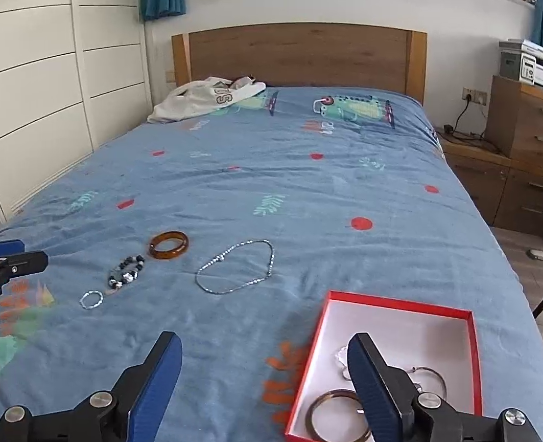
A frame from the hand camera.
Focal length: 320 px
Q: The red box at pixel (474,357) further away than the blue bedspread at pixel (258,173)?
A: No.
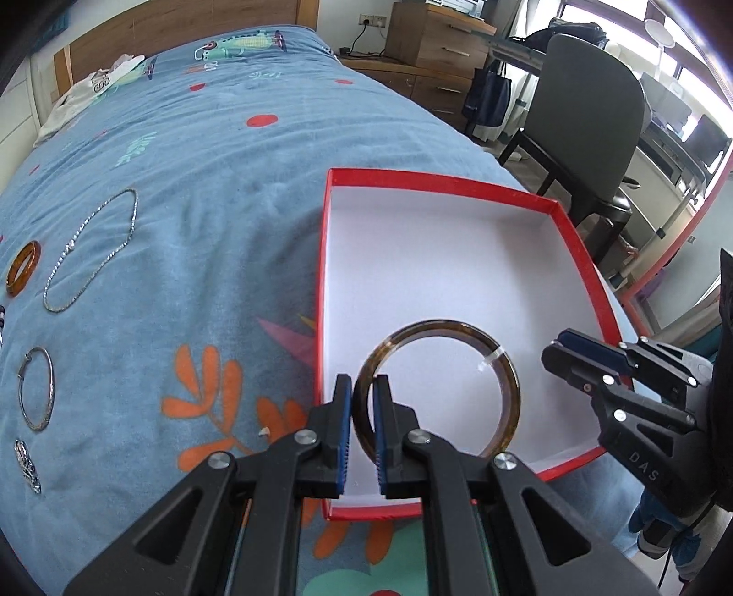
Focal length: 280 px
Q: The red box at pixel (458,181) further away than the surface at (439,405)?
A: Yes.
